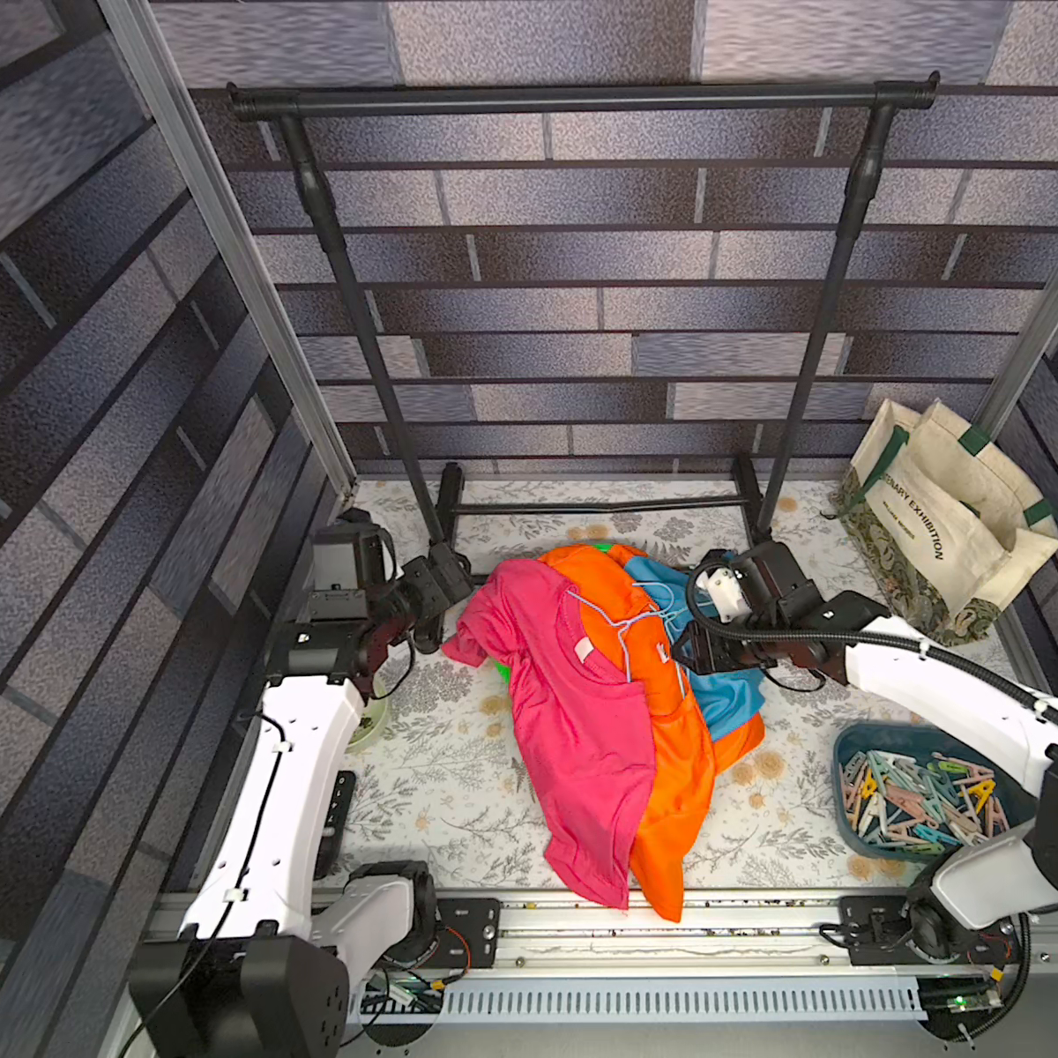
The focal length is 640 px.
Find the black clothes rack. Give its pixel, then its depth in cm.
(752, 507), 115.1 cm
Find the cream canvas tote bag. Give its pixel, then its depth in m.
(939, 522), 0.926 m
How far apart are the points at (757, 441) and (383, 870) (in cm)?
92.1
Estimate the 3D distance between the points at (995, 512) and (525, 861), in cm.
86.3
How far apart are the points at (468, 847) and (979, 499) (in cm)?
92.1
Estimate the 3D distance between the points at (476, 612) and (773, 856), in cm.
51.2
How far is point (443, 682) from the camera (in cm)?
96.5
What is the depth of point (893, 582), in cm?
106.4
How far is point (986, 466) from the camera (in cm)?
101.1
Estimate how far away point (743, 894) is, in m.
0.788
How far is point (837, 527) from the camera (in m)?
1.156
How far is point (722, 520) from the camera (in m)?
1.174
